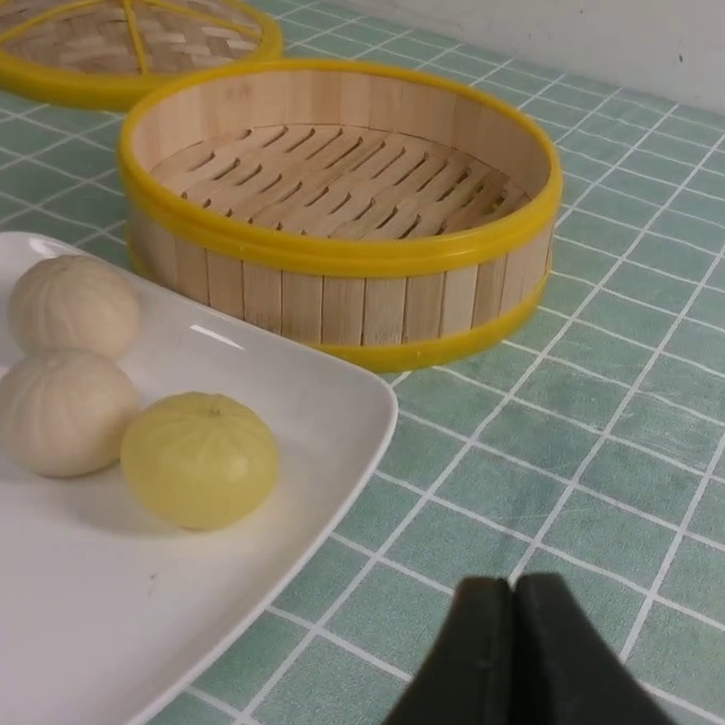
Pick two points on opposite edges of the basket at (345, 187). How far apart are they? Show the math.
True size: about 20.7 cm
Edge pixels: (121, 164), (549, 252)
Size in pixels = sqrt((549 - 121)^2 + (252 - 164)^2) = 437 px
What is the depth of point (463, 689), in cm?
8.8
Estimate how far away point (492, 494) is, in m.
0.40
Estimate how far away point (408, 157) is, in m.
0.58
